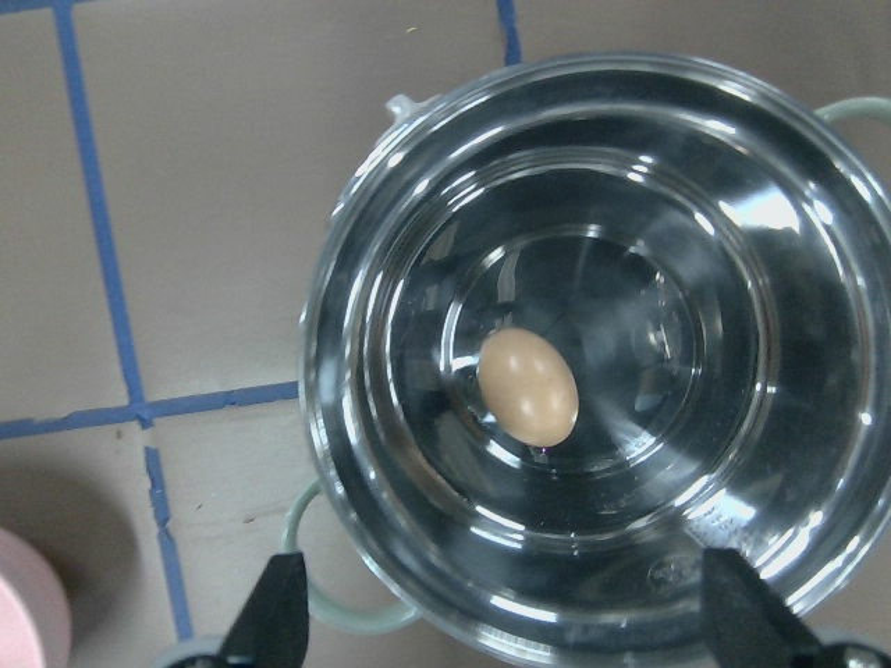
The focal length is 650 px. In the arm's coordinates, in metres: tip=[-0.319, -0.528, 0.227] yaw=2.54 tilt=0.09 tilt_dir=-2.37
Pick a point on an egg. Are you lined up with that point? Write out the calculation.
Egg: pixel (526, 383)
Where the gripper would land: (470, 437)
Error right in the picture ≈ 0.026 m
Error up in the picture ≈ 0.030 m
Picture right, in the arm's axes = (cos(yaw), sin(yaw)) = (cos(2.54), sin(2.54)) = (-0.824, 0.566)
Picture up, in the arm's axes = (-sin(yaw), cos(yaw)) = (-0.566, -0.824)
Move = error right × picture right + error up × picture up = 0.026 × (-0.824, 0.566) + 0.030 × (-0.566, -0.824) = (-0.038, -0.010) m
New position = tip + move = (-0.319, -0.528) + (-0.038, -0.010) = (-0.357, -0.538) m
Length of the move = √((-0.038)² + (-0.010)²) = 0.039 m
Lined up (within 0.02 m)? 0.039 ≥ 0.02, so no
